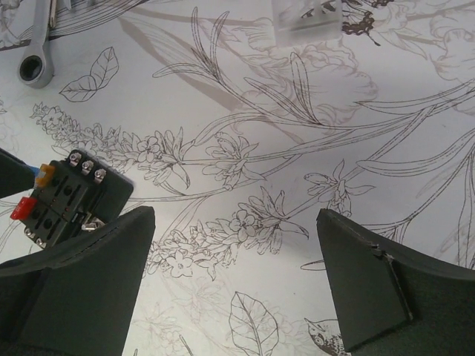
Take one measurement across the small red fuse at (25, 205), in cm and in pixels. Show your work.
Real span ≈ 2.1 cm
Edges: (16, 220), (31, 197)
Span in the image = √((31 - 16)² + (220 - 197)²) = 27 px
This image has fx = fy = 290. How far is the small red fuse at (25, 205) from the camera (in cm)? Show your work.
Depth = focal length · real span / span in the image = 290 · 2.1 / 27 = 22.6 cm
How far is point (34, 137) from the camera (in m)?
0.272
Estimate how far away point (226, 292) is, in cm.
20.8
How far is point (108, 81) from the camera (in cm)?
26.3
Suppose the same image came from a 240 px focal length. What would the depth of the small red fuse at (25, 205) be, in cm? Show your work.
Depth = focal length · real span / span in the image = 240 · 2.1 / 27 = 18.7 cm
